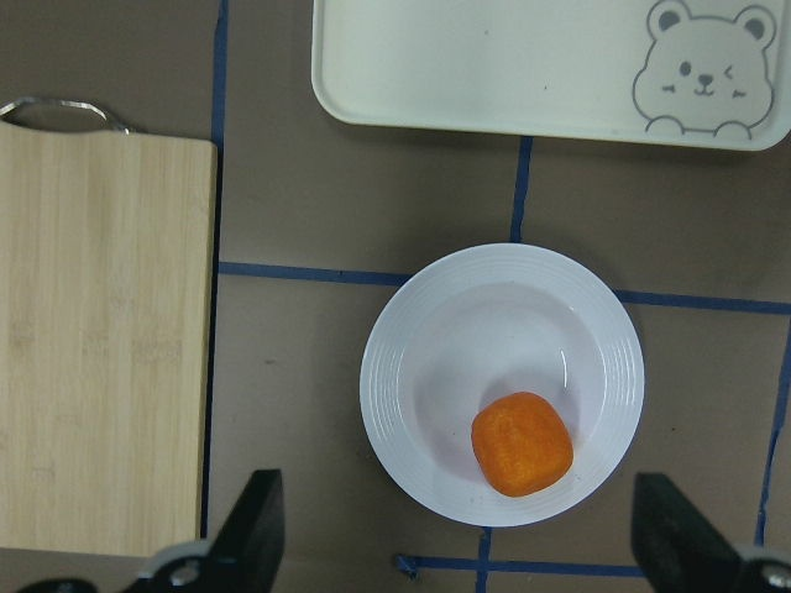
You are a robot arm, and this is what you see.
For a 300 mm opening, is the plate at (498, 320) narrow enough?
yes
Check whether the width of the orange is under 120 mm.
yes
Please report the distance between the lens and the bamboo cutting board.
The bamboo cutting board is at a depth of 436 mm.
